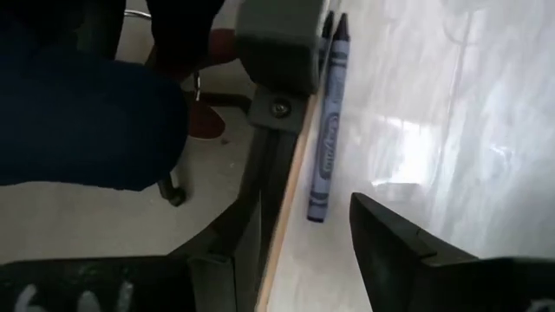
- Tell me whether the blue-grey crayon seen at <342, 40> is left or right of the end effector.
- right
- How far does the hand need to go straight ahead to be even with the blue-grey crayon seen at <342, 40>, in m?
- 0.033 metres
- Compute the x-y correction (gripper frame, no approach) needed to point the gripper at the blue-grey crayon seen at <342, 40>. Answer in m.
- right 0.016 metres, up 0.061 metres
